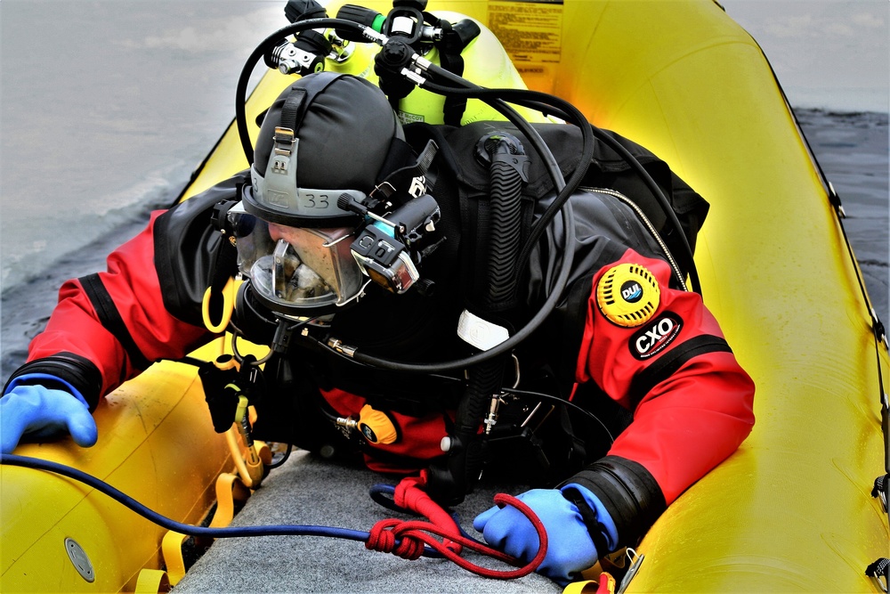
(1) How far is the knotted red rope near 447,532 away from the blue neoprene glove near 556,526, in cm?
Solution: 12.5
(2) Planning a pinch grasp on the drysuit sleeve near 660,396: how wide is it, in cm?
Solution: 18.0
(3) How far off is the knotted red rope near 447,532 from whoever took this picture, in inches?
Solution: 52.0
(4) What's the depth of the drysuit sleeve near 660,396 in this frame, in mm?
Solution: 1326
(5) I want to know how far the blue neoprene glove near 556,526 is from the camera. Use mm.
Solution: 1259
